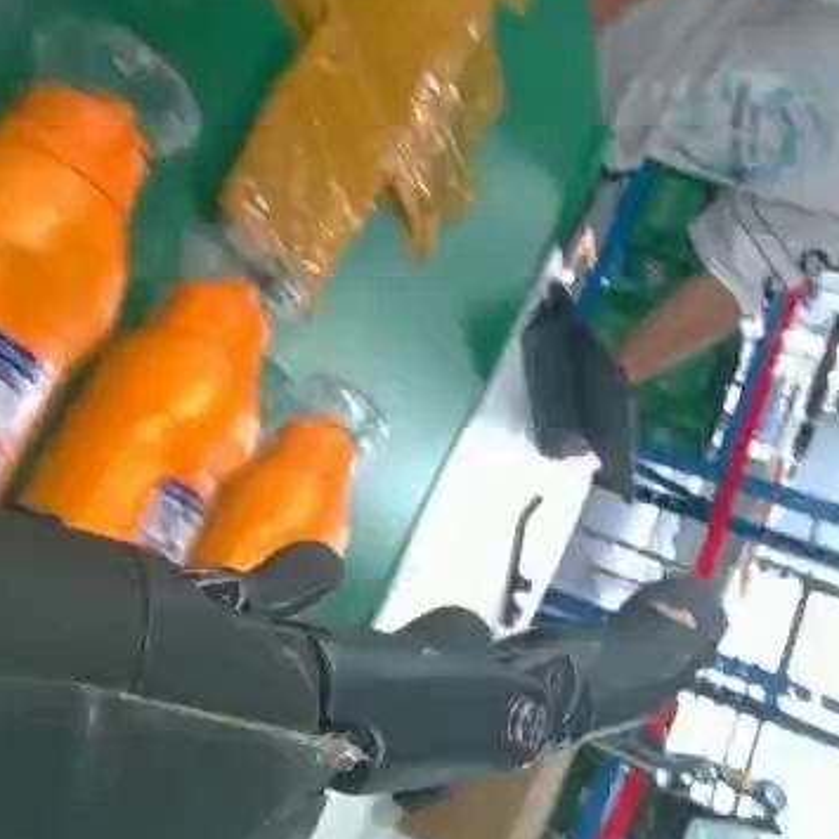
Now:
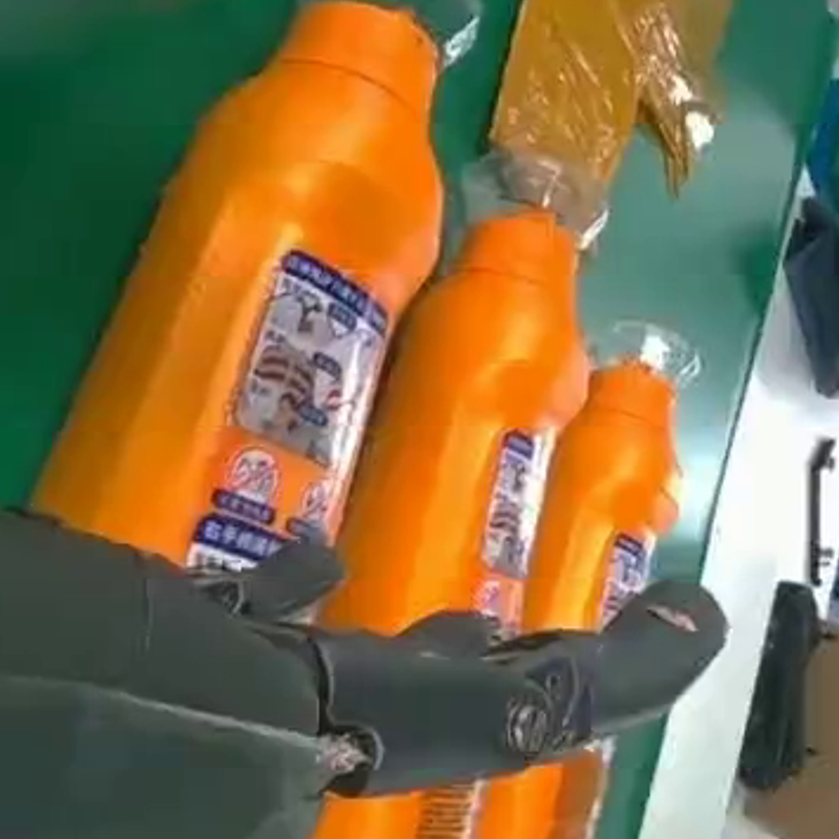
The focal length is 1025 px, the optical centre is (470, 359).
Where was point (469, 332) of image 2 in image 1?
[146, 383]
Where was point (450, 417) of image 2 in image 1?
[106, 463]
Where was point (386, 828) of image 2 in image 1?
out of view
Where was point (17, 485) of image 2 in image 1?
out of view
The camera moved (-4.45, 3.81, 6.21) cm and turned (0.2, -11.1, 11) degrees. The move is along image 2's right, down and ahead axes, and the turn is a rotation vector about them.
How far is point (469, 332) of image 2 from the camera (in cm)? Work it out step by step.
Match in image 1: (146, 383)
Lens distortion: small
Corrected for the turn = (146, 383) rotated by (-0.2, 11.1, -11) degrees = (363, 426)
Parallax in x = 363 - 469 = -106 px
Pixels from centre = 363 - 470 = -107 px
Depth = (focal length × move right - pixels from centre × move ahead) / parallax = (1025 × (-4.45) - (-107) × 6.21) / (-106) = (-4561.25 - (-664.47)) / (-106) = -3896.78 / (-106) = 36.8 cm
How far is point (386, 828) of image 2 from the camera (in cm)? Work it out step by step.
Match in image 1: out of view, so can't triangulate
Depth ≈ 31.6 cm
